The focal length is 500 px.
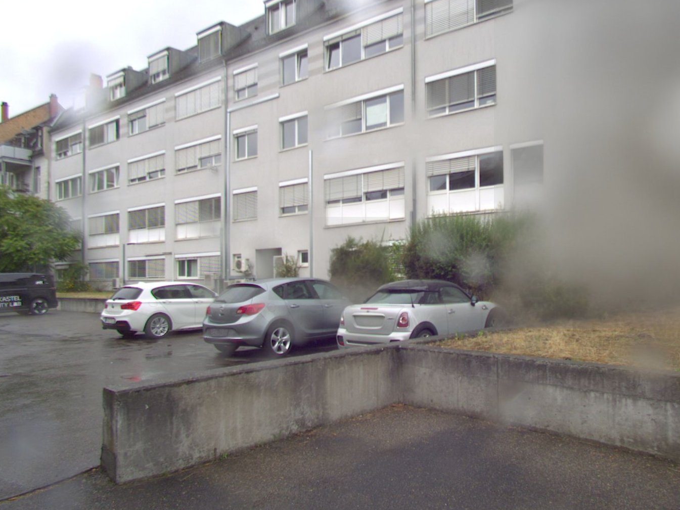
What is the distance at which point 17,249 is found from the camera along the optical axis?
104 feet

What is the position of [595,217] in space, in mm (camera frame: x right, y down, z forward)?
(8013, -1156, 15302)

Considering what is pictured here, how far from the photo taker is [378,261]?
18.5 m

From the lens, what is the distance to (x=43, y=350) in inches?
454

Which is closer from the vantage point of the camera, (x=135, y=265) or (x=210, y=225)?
(x=210, y=225)

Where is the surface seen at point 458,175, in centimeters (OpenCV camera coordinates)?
(536, -346, 2236)

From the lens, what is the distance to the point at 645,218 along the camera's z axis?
14382mm

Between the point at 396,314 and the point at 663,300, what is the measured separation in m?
7.39

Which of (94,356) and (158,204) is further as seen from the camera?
(158,204)

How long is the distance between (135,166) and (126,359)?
2306 cm

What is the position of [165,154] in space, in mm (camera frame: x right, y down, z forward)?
(-10299, -5786, 30858)

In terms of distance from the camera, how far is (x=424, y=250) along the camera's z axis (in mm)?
13620

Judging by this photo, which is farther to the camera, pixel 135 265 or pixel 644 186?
pixel 135 265

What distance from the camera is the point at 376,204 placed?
68.7 feet

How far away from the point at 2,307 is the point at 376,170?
1715cm

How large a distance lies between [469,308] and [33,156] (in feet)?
142

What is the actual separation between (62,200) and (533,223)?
35.7 m

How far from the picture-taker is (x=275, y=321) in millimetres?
9460

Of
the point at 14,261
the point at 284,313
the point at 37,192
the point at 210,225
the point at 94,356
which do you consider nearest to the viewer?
the point at 284,313

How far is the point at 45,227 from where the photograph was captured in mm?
34602

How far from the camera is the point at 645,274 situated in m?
14.3

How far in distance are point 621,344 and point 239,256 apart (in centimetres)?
2261

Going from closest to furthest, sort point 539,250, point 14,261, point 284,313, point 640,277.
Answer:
1. point 284,313
2. point 640,277
3. point 539,250
4. point 14,261
